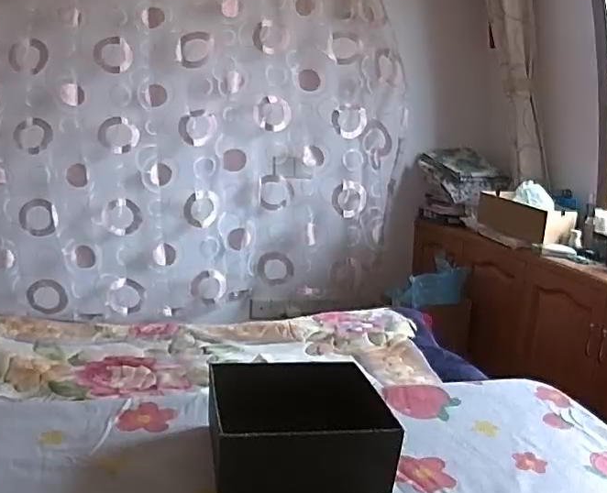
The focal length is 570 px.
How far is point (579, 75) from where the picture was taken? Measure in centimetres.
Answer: approx. 204.6 centimetres
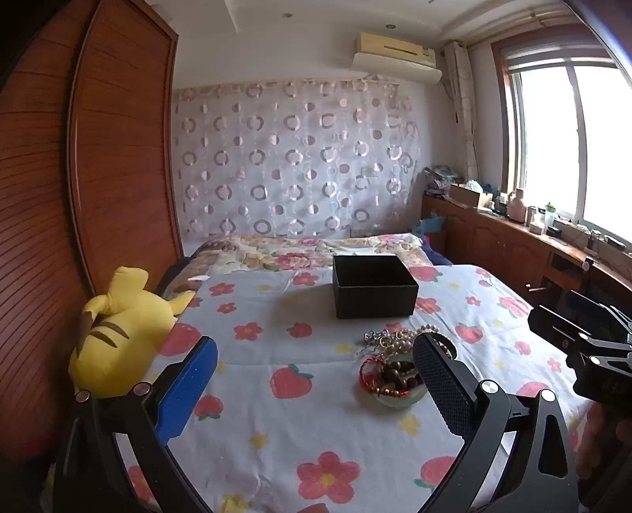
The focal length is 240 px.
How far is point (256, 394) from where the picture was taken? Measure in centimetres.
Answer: approx. 24.1 centimetres
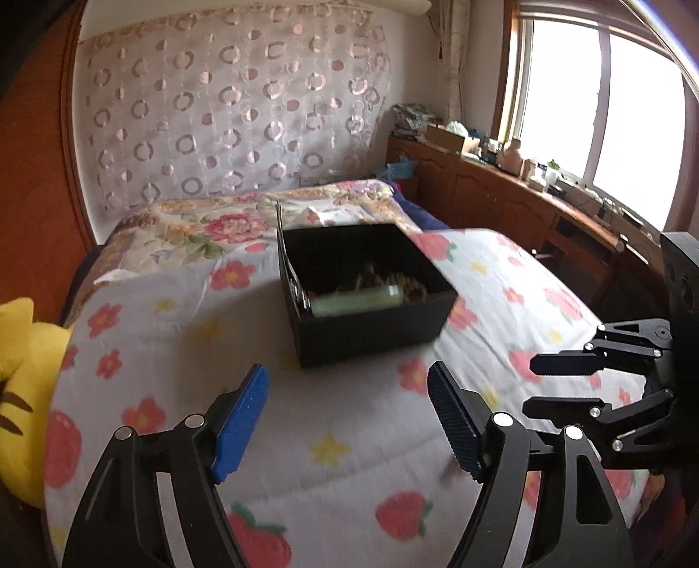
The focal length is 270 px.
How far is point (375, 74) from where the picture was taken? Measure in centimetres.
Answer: approx. 153.9 centimetres
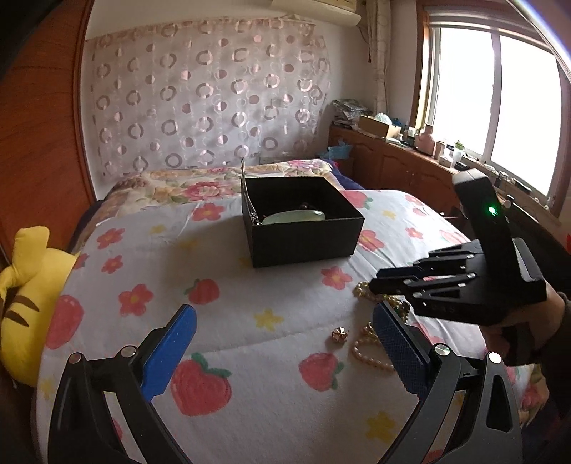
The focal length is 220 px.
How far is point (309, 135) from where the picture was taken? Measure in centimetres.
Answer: approx. 203.7 centimetres
